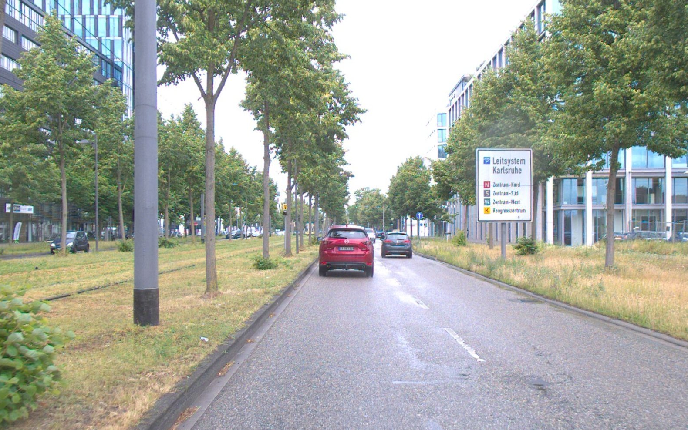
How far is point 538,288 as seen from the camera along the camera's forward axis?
17959 mm

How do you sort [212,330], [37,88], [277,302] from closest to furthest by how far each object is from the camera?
[212,330] < [277,302] < [37,88]

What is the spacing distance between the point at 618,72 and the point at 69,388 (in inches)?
795

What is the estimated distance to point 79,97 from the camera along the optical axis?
33.6 meters

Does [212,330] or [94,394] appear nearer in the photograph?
[94,394]

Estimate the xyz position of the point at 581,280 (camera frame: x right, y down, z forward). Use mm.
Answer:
(6299, 1642, 18478)

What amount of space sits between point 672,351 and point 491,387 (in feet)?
11.8

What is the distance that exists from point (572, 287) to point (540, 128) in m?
17.4

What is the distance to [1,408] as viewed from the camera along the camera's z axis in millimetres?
4536

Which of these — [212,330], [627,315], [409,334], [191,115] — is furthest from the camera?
[191,115]

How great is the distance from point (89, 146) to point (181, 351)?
1511 inches

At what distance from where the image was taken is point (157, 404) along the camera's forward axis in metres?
5.48

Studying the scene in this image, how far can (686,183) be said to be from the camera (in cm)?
7146

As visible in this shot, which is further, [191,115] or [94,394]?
[191,115]

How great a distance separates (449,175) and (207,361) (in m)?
47.5

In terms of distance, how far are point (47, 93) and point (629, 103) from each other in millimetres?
24625

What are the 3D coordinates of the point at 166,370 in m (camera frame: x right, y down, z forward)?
(-1.69, 1.41, 6.69)

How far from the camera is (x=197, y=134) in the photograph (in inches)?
2556

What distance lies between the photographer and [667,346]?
9.52 meters

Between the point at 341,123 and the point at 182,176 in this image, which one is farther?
the point at 182,176

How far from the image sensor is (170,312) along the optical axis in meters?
11.7

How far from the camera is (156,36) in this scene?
32.1ft

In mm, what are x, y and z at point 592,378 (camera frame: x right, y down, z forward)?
(2614, 1643, 7310)
